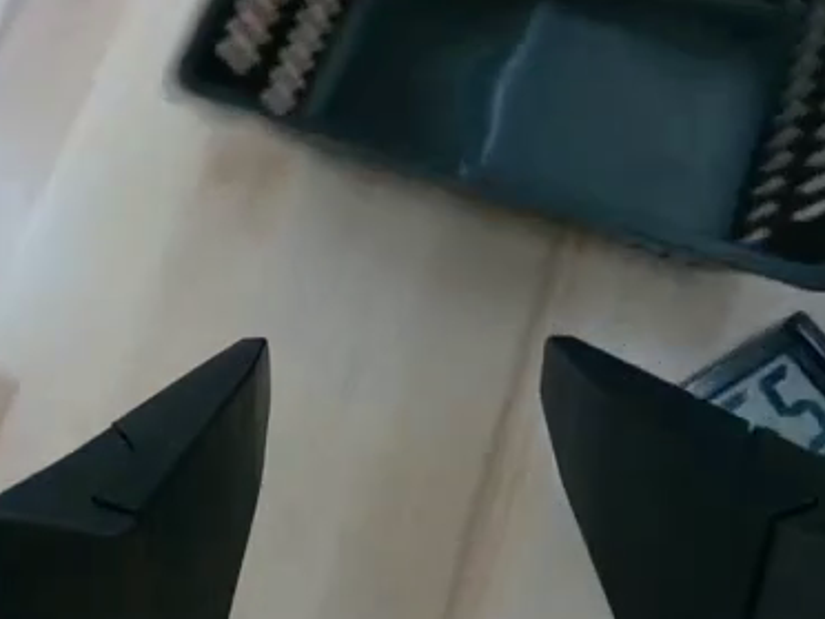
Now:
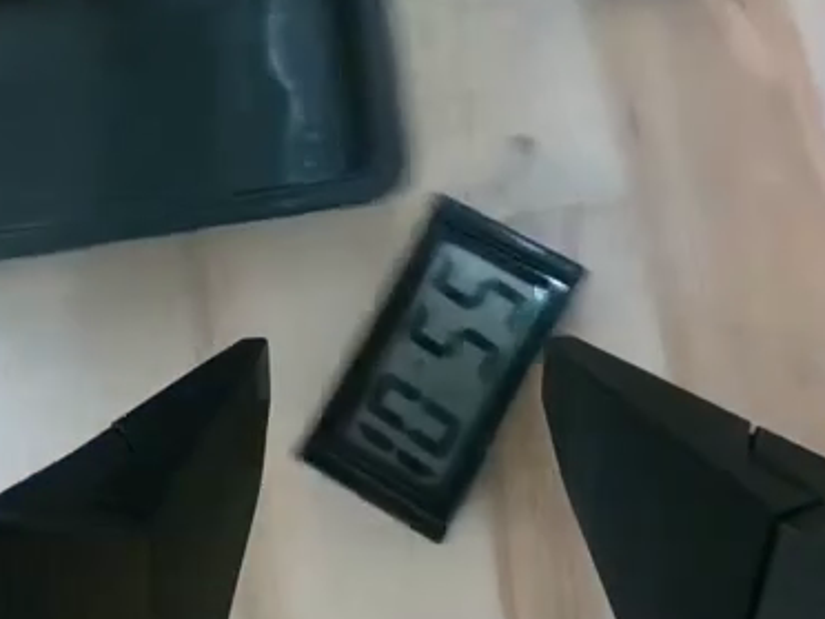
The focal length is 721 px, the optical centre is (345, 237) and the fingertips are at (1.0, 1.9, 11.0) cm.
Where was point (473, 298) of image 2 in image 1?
[789, 408]
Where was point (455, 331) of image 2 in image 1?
[761, 426]
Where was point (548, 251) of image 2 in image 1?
out of view
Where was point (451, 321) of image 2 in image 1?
[762, 416]
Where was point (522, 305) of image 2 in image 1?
out of view
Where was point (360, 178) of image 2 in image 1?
[812, 269]
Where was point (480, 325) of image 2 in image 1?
[786, 431]
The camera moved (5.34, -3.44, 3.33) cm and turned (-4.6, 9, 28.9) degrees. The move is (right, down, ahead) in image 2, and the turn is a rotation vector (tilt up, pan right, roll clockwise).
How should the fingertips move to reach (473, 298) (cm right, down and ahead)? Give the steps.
In image 1: (789, 408)
Lens distortion: small
With the camera's turn undone = (789, 408) rotated by (4.6, -9, -28.9) degrees = (659, 151)
Parallax in x = 659 - 473 = 186 px
Pixels from centre = 659 - 345 = 314 px
Depth = (focal length × move right - pixels from centre × move ahead) / parallax = (721 × 5.34 - 314 × 3.33) / 186 = (3850.14 - 1045.62) / 186 = 2804.52 / 186 = 15.1 cm
Right of the camera = (x - centre x) × depth / focal length = (473 - 345) × 15.1 / 721 = 2.7 cm
Down from the camera = (y - centre y) × depth / focal length = (298 - 237) × 15.1 / 721 = 1.3 cm
Offset = (right, down, depth) - fingertips = (2.7, 1.3, 15.1) - (1.0, 1.9, 11.0) = (1.7, -0.6, 4.1) cm
Between the fingers? no
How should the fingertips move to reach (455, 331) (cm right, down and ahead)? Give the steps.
In image 1: (761, 426)
Lens distortion: small
With the camera's turn undone = (761, 426) rotated by (4.6, -9, -28.9) degrees = (645, 177)
Parallax in x = 645 - 455 = 190 px
Pixels from centre = 645 - 345 = 300 px
Depth = (focal length × move right - pixels from centre × move ahead) / parallax = (721 × 5.34 - 300 × 3.33) / 190 = (3850.14 - 999) / 190 = 2851.14 / 190 = 15.0 cm
Right of the camera = (x - centre x) × depth / focal length = (455 - 345) × 15.0 / 721 = 2.3 cm
Down from the camera = (y - centre y) × depth / focal length = (331 - 237) × 15.0 / 721 = 2.0 cm
Offset = (right, down, depth) - fingertips = (2.3, 2.0, 15.0) - (1.0, 1.9, 11.0) = (1.3, 0.1, 4.0) cm
Between the fingers? no
